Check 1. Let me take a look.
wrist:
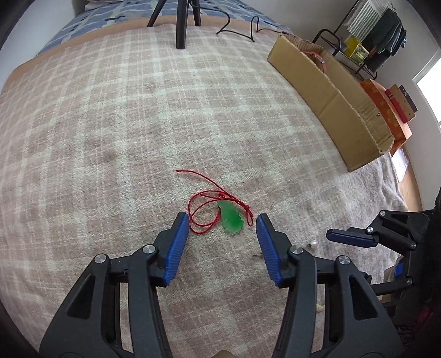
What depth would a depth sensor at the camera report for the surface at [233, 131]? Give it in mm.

Approximately 171 millimeters

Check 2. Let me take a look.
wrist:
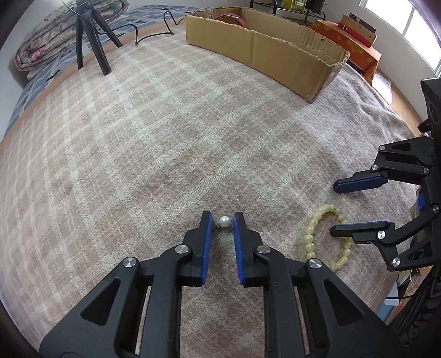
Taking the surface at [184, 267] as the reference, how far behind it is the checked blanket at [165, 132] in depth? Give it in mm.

Approximately 85 millimeters

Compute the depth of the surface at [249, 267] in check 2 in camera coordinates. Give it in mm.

Approximately 70 millimeters

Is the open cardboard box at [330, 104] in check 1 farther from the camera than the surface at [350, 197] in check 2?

Yes

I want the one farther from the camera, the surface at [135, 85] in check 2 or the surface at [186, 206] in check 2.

The surface at [135, 85] in check 2

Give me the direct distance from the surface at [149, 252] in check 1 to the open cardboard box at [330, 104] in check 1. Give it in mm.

Approximately 263 millimeters

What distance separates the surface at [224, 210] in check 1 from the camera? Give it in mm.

Approximately 136 millimeters

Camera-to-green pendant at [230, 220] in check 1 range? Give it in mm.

Approximately 135 millimeters

